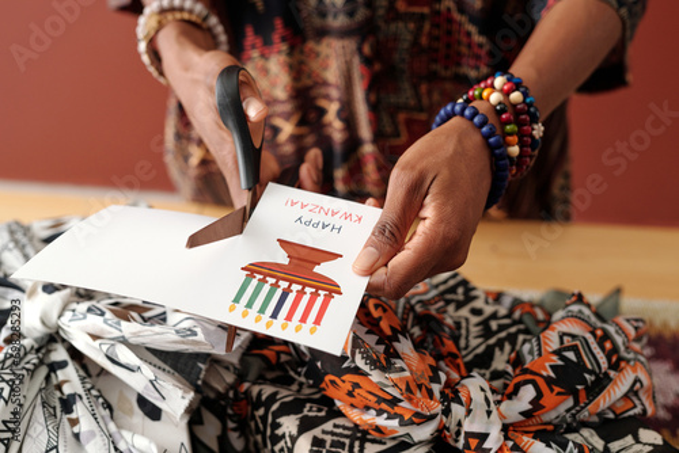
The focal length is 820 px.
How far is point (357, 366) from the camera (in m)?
0.545
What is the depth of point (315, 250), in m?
0.533
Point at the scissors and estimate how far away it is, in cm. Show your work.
Location: (243, 166)
Opposite edges: (230, 350), (243, 68)
Apparent size = sqrt((243 - 230)^2 + (350 - 68)^2) = 282 px
True size ≈ 19.1 cm
Depth = focal length * true size / apparent size = 820 * 19.1 / 282 = 55.5 cm
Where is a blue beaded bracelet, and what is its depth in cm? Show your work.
Location: (490, 143)
Opposite edges: (454, 102), (505, 187)
Apparent size = sqrt((505 - 454)^2 + (187 - 102)^2) = 99 px
True size ≈ 7.3 cm
Depth = focal length * true size / apparent size = 820 * 7.3 / 99 = 60.5 cm
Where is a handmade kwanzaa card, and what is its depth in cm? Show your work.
Location: (232, 269)
Opposite edges: (23, 266), (365, 277)
Apparent size = sqrt((365 - 23)^2 + (277 - 266)^2) = 342 px
True size ≈ 21.9 cm
Depth = focal length * true size / apparent size = 820 * 21.9 / 342 = 52.5 cm
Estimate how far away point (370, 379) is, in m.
0.542
